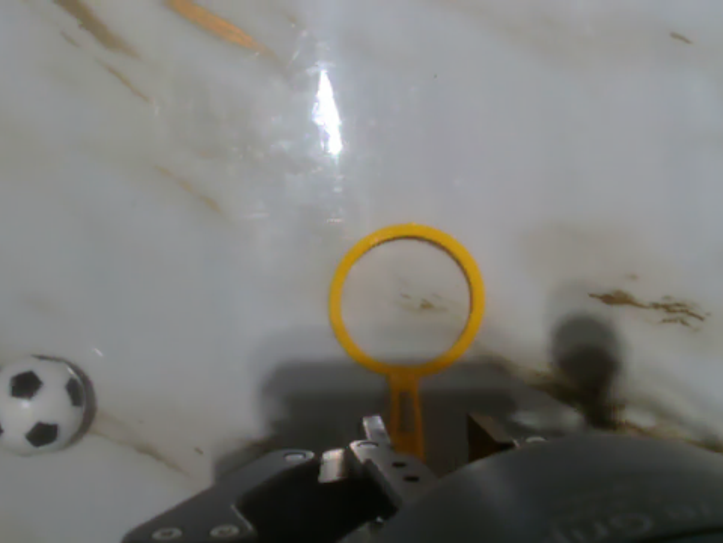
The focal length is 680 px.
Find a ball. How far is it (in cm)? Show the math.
Position in the image: (33, 414)
Edges: (34, 358), (34, 453)
Size in the image = 453 - 358 = 95 px
Real size ~ 3.2 cm
Depth = focal length * real size / size in the image = 680 * 3.2 / 95 = 22.9 cm
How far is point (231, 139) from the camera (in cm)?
26.0
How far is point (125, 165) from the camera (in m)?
0.260
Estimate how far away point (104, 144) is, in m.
0.259
